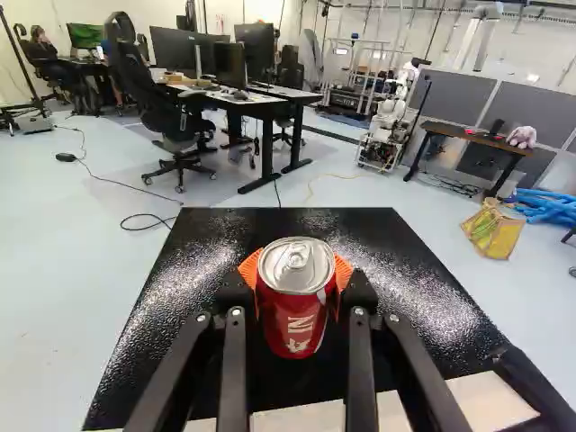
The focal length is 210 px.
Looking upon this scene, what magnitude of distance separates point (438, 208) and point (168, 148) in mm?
2743

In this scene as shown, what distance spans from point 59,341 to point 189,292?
113.9 centimetres

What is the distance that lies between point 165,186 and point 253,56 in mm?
1463

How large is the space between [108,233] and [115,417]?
168.1 centimetres

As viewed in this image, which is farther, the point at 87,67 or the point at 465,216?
the point at 87,67

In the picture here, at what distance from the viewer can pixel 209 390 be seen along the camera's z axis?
0.678 feet

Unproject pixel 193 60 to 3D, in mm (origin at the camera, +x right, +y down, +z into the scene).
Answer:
(-1041, -1661, 2148)

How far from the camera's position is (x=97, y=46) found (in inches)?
121.84

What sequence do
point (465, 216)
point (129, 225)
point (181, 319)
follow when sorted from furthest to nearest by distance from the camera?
1. point (465, 216)
2. point (129, 225)
3. point (181, 319)

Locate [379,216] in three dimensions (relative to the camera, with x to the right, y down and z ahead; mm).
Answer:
(185, -19, 483)

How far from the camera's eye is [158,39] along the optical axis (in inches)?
80.46

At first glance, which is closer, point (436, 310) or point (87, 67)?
point (436, 310)

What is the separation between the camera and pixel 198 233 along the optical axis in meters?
0.380

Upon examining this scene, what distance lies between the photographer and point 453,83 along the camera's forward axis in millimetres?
2526

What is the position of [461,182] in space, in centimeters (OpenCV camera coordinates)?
(219.3, -56.8, 285.0)

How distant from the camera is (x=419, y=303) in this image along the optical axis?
0.307m

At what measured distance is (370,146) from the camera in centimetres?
280.6

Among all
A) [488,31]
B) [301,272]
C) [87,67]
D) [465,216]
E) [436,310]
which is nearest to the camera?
[301,272]

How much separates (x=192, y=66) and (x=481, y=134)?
3205mm

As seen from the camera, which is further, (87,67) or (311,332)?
(87,67)

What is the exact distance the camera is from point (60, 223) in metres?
1.457

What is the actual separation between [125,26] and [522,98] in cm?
357.7

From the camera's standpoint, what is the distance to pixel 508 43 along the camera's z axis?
17.079 feet
